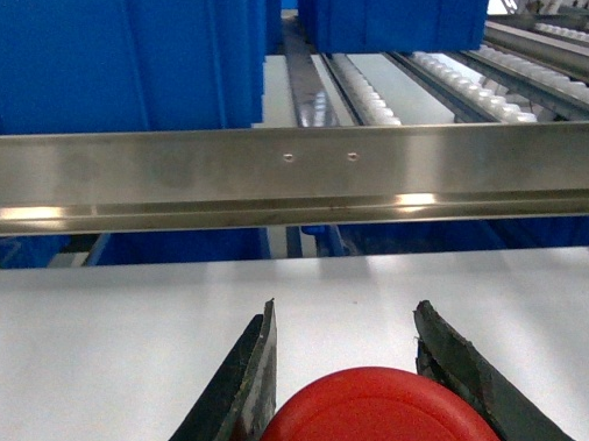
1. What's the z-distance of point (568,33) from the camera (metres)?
1.152 metres
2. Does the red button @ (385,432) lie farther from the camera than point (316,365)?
No
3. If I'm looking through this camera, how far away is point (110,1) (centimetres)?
35.9 centimetres
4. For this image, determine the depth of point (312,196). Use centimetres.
44.1 centimetres
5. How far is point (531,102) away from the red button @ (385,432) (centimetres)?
79.6 centimetres
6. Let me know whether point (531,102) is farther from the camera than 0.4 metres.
Yes
